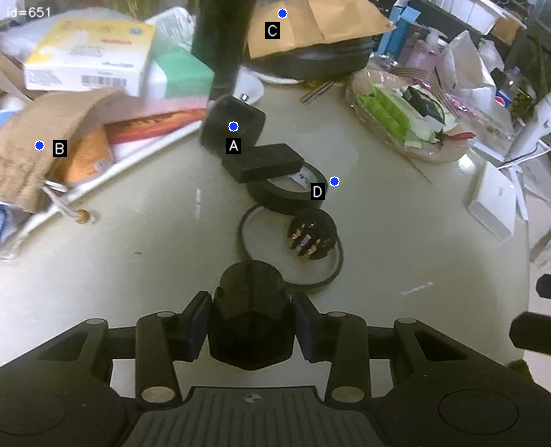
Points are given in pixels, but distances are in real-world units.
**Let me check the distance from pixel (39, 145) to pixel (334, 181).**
11.0 in

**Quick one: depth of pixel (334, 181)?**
13.3 in

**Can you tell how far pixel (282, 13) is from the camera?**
14.5 in

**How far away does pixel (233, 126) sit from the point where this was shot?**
10.7 in

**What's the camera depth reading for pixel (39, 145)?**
6.8 in

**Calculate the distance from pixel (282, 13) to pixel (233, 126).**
8.9 in

